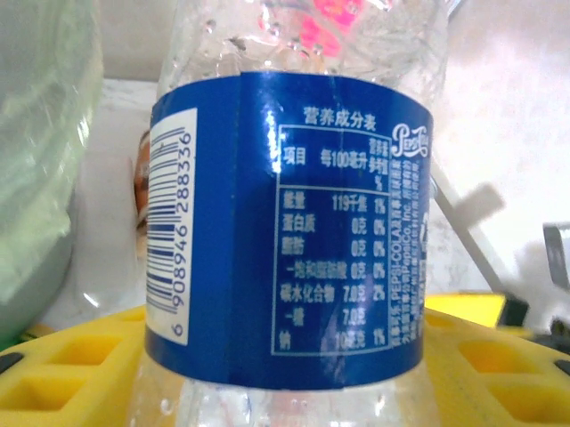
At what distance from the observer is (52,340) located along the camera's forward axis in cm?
7.0

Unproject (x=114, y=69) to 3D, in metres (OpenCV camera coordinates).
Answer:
(-0.272, -0.229, 0.556)

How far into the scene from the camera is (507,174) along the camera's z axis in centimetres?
65.8

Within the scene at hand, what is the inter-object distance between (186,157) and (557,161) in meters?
0.720

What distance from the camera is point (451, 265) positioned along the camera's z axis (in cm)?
63.5

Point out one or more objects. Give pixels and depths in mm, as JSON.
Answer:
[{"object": "blue label", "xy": [286, 239], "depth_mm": 54}]

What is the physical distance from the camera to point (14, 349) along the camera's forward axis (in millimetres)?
67

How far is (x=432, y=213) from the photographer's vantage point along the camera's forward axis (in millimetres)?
696

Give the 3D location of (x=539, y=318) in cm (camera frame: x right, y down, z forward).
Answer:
(47.4, 19.7, 64.0)

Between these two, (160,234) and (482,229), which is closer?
(160,234)

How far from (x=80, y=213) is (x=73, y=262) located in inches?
2.15

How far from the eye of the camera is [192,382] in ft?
0.190

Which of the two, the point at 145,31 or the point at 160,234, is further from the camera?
the point at 145,31

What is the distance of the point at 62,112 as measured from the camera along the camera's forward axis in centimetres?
14.7

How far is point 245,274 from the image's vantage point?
0.054m

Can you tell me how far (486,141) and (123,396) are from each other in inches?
30.44

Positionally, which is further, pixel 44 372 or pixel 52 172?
pixel 52 172

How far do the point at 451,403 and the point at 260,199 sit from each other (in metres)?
0.049
